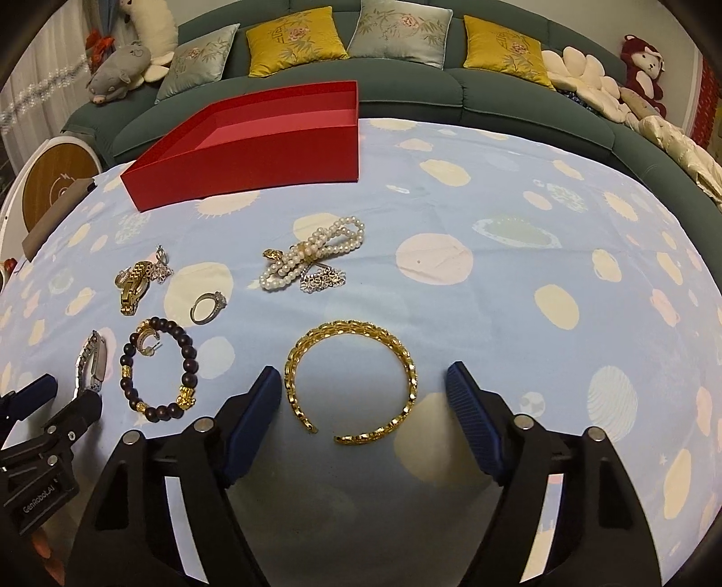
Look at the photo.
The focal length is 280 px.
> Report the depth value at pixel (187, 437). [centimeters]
~6.2 cm
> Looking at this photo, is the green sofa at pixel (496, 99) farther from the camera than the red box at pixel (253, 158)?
yep
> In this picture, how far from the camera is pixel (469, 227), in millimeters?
~180 mm
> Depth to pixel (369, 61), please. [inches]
~29.9 in
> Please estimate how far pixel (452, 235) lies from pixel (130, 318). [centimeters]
~22.6 cm
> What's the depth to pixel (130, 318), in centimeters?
~13.9 cm
